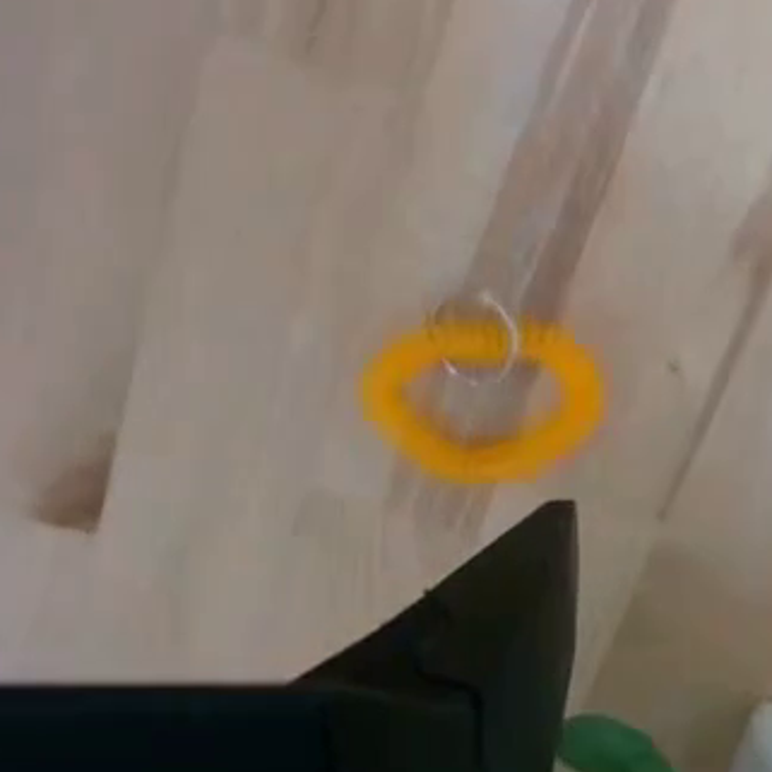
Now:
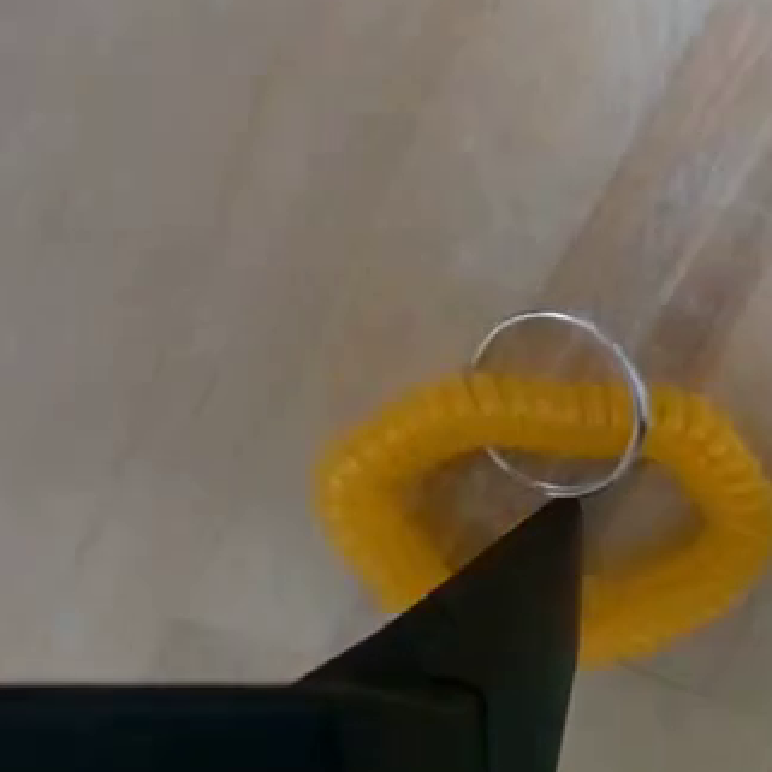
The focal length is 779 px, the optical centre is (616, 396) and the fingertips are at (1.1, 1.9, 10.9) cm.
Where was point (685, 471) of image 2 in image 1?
[555, 367]
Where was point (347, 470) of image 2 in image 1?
[373, 385]
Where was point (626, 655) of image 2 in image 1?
[523, 474]
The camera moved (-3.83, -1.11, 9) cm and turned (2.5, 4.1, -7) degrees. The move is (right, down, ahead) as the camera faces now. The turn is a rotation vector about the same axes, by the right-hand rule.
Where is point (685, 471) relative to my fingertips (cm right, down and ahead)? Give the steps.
Same point in image 1: (555, 367)
Lens distortion: small
Corrected for the turn = (555, 367) rotated by (-2.5, -4.1, 7) degrees = (501, 390)
Parallax in x = 501 − 685 = -184 px
Pixels from centre = 501 − 616 = -115 px
Depth = (focal length × move right − pixels from centre × move ahead) ÷ parallax = (779 × (-3.83) − (-115) × 9) ÷ (-184) = (-2983.57 − (-1035)) ÷ (-184) = -1948.57 ÷ (-184) = 10.6 cm
Right of the camera = (x − centre x) × depth ÷ focal length = (685 − 616) × 10.6 ÷ 779 = 0.9 cm
Down from the camera = (y − centre y) × depth ÷ focal length = (471 − 396) × 10.6 ÷ 779 = 1.0 cm
Offset = (right, down, depth) − fingertips = (0.9, 1.0, 10.6) − (1.1, 1.9, 10.9) = (-0.2, -0.9, -0.3) cm
Is that point where the fingertips would close? yes
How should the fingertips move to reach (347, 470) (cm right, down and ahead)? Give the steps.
Same point in image 1: (373, 385)
Lens distortion: small
Corrected for the turn = (373, 385) rotated by (-2.5, -4.1, 7) degrees = (312, 385)
Parallax in y = 385 − 470 = -85 px
Pixels from centre = 385 − 396 = -11 px
Depth = (focal length × move down − pixels from centre × move ahead) ÷ parallax = (779 × (-1.11) − (-11) × 9) ÷ (-85) = (-864.69 − (-99)) ÷ (-85) = -765.69 ÷ (-85) = 9.0 cm
Right of the camera = (x − centre x) × depth ÷ focal length = (347 − 616) × 9.0 ÷ 779 = -3.1 cm
Down from the camera = (y − centre y) × depth ÷ focal length = (470 − 396) × 9.0 ÷ 779 = 0.9 cm
Offset = (right, down, depth) − fingertips = (-3.1, 0.9, 9.0) − (1.1, 1.9, 10.9) = (-4.2, -1.0, -1.9) cm
Is that point where the fingertips would close? maybe
